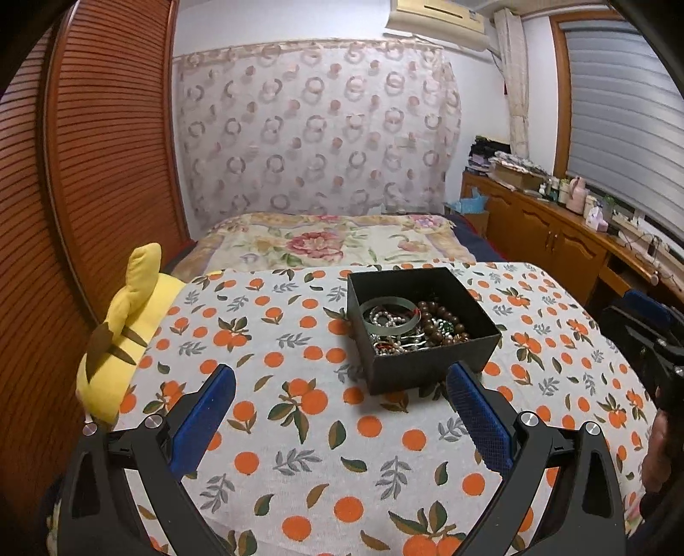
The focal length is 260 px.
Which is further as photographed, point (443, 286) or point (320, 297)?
point (320, 297)

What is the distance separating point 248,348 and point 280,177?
1.924 meters

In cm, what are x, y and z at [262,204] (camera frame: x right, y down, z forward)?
(-64.6, -70.7, 200.2)

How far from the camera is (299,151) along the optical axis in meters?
1.810

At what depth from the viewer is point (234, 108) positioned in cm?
153.1

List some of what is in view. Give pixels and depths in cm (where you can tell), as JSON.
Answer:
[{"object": "green bangle", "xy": [386, 317]}, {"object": "floral blanket", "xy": [325, 243], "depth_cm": 117.6}, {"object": "yellow plush toy", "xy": [124, 325], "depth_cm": 37.2}, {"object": "orange-print tablecloth", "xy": [299, 428], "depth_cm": 20.1}, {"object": "open black box", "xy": [431, 363], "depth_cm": 21.3}]

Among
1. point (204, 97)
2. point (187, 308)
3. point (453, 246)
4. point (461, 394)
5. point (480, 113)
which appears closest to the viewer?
point (461, 394)

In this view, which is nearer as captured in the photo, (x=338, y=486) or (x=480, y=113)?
(x=338, y=486)

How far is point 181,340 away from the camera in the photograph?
0.279 meters

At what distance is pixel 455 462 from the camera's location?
0.168m

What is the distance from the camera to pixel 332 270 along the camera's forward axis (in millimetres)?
414

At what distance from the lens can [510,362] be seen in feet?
0.826

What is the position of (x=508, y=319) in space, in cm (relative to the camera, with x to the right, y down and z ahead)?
(23.4, 4.0, 31.4)

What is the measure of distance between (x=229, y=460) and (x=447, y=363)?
0.681 feet

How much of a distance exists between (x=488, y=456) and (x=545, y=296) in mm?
431

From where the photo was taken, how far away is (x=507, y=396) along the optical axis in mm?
216

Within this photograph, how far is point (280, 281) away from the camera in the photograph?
390 millimetres

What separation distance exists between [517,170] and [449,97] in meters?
0.884
